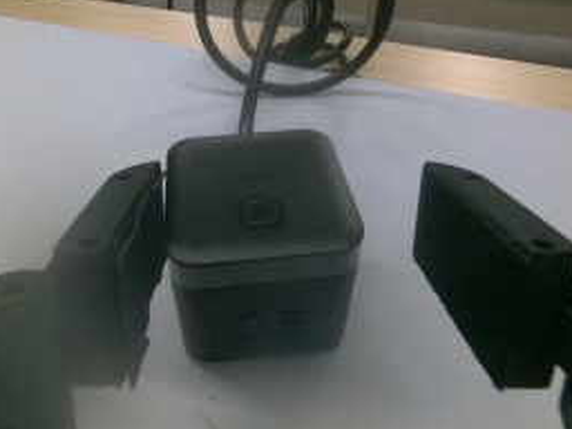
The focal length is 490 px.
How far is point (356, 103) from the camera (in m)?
0.297
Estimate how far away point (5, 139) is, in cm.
27.7
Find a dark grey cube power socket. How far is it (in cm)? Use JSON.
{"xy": [262, 217], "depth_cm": 14.7}
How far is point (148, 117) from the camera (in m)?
0.291
